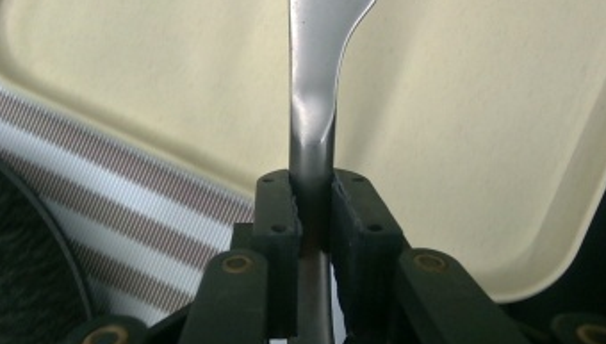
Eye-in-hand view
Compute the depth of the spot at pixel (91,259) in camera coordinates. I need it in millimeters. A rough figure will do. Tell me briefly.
167 mm or so.
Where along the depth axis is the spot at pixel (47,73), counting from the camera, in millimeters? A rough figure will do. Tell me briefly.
Its depth is about 165 mm.
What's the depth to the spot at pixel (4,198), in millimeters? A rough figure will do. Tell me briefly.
It's about 149 mm away.
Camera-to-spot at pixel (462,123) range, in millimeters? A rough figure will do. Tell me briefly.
Estimated at 176 mm.
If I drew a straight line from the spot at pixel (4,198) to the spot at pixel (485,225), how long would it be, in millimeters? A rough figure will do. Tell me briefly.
It comes to 204 mm.
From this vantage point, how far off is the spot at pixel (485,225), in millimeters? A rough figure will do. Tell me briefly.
Roughly 175 mm from the viewpoint.
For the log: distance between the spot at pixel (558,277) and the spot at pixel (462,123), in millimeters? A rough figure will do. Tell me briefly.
Close to 74 mm.
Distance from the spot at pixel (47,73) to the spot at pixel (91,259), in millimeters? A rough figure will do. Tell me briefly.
That's roughly 86 mm.
